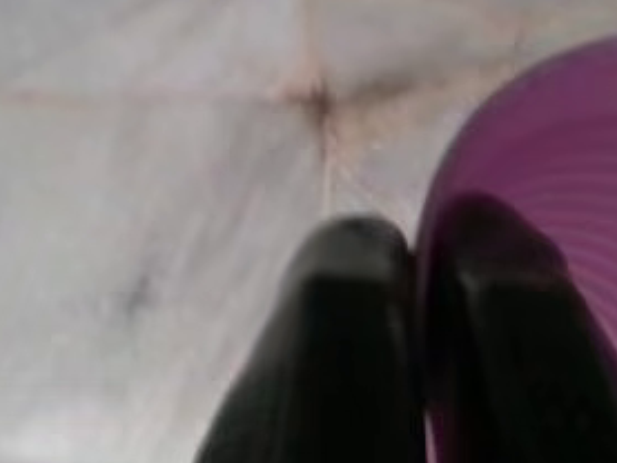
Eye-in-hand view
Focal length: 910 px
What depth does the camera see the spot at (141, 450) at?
76.7 centimetres
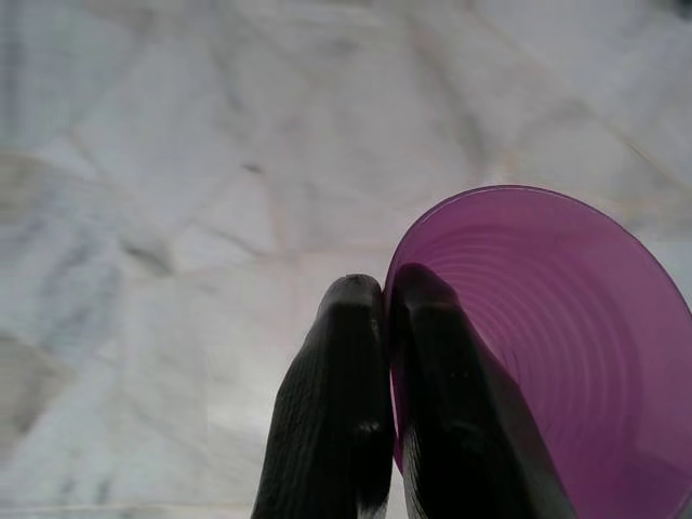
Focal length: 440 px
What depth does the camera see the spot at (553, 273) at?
12.5 centimetres
